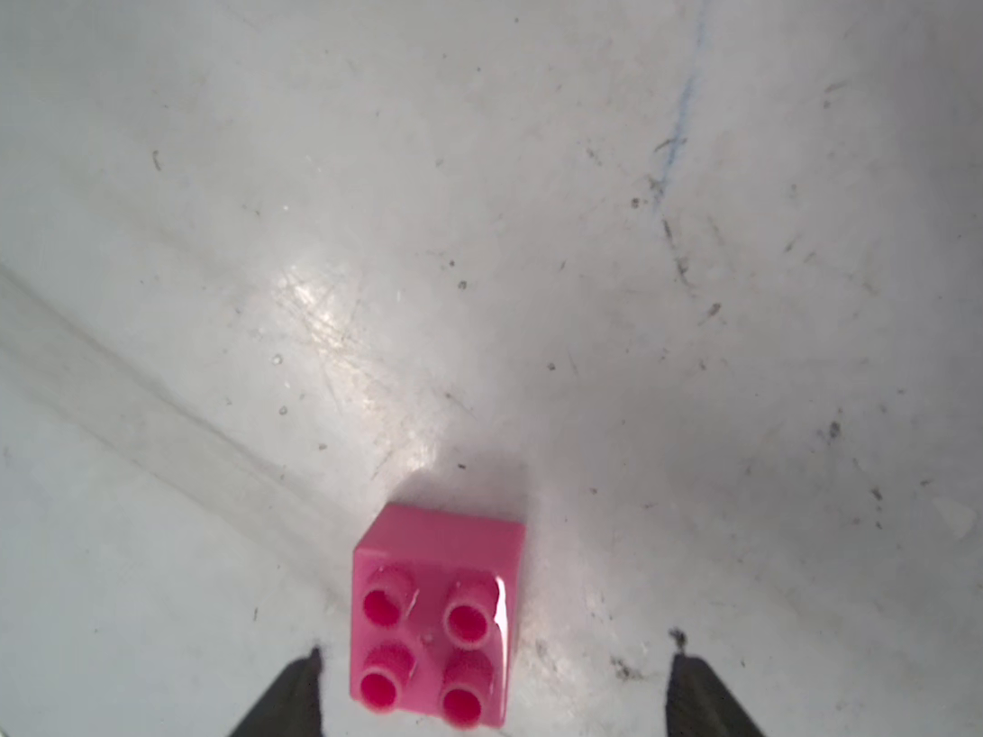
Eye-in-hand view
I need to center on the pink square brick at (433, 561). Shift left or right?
Left
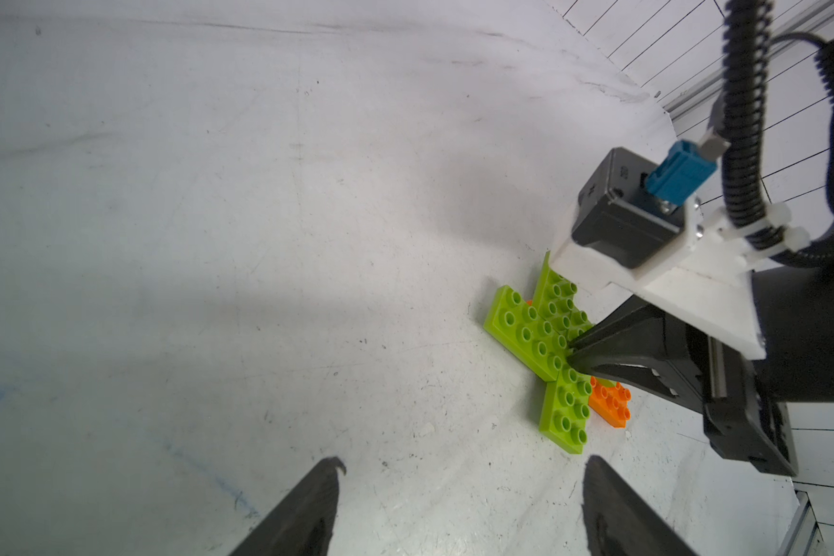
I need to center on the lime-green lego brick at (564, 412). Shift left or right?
Right
